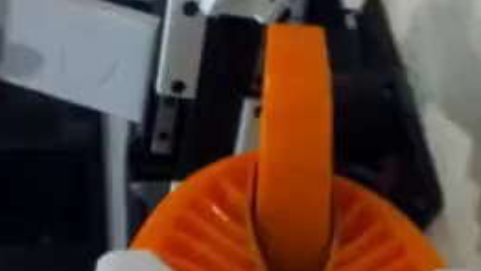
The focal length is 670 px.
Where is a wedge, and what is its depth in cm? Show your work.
Pixel: (297, 153)
Endpoints: (257, 157), (332, 157)
Span in pixels = 332 - 257 = 75 px
Real span ≈ 2.0 cm
Distance = focal length × real span / span in pixels = 670 × 2.0 / 75 = 17.9 cm
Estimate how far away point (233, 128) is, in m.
0.354
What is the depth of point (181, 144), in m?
0.361
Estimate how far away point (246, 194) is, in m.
0.178
